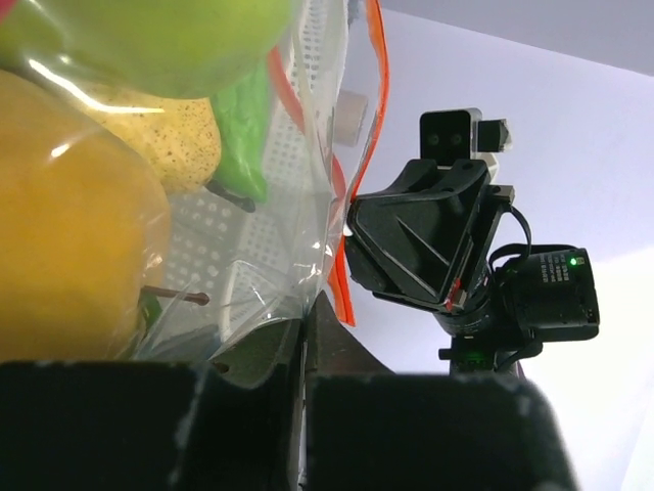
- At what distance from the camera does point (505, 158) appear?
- Roughly 82.7 centimetres from the viewpoint.
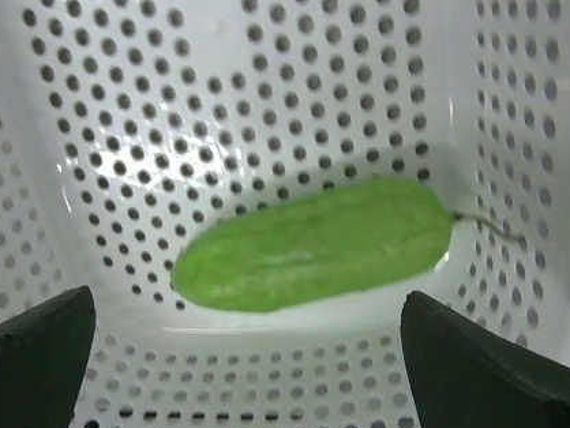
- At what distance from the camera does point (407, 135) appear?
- Roughly 23.9 centimetres from the viewpoint.
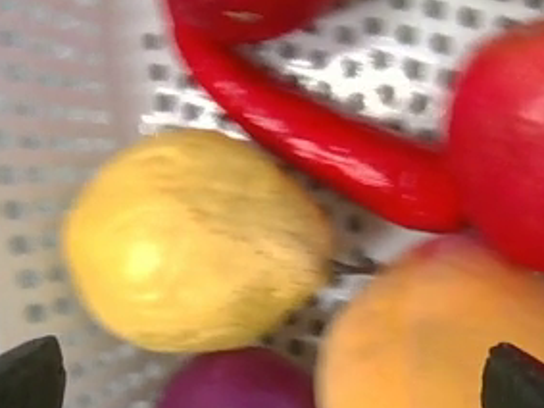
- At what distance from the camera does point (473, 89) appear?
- Roughly 19.3 centimetres from the viewpoint.
